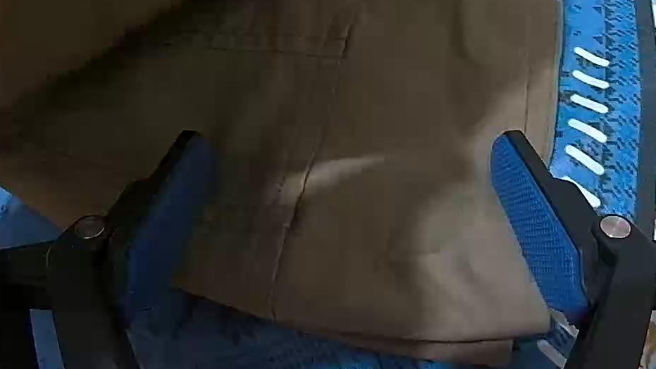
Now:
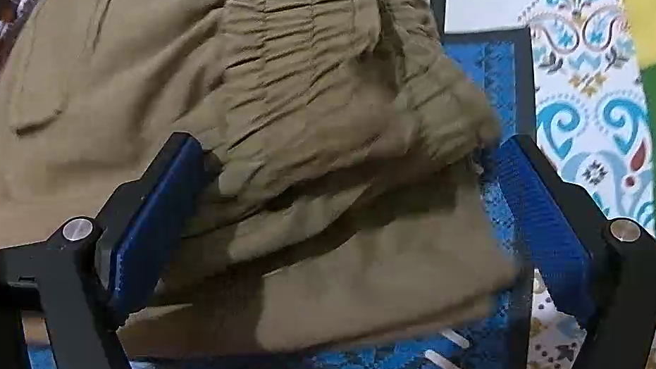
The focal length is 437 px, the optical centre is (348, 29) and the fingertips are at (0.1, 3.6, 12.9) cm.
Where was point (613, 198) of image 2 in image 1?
out of view
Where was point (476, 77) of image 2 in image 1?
[596, 22]
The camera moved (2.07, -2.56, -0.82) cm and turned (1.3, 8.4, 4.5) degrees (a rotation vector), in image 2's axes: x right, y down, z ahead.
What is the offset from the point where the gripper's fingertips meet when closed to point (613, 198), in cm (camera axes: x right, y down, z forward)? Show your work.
Same point in image 1: out of view, so can't triangulate
Depth: about 11.6 cm
Right of the camera: about 8.7 cm
Down from the camera: about 5.5 cm
From the fingertips = (right, down, depth) - fingertips = (8.7, 5.5, 11.6) - (0.1, 3.6, 12.9) = (8.6, 1.9, -1.3) cm
Between the fingers? no
